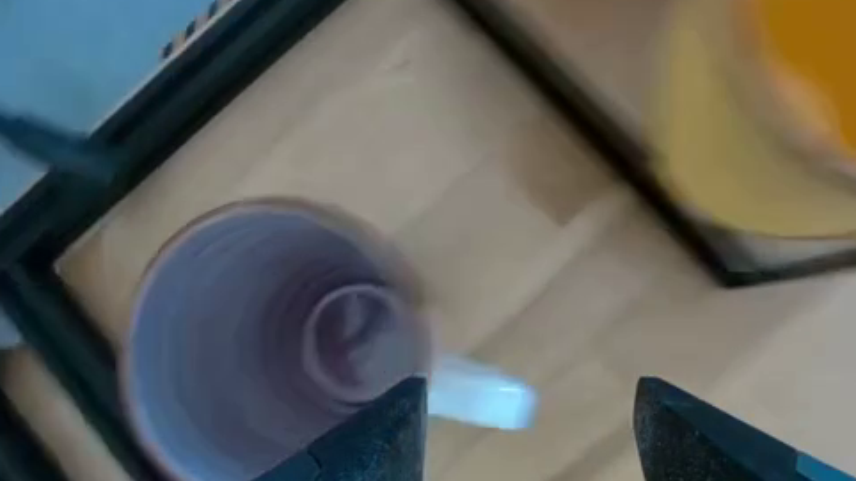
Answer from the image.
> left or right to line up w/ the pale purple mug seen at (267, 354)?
Left
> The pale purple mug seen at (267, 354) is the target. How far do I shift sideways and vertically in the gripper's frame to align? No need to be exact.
9 centimetres left, 4 centimetres down
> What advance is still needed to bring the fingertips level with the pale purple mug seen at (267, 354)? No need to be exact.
~10 centimetres
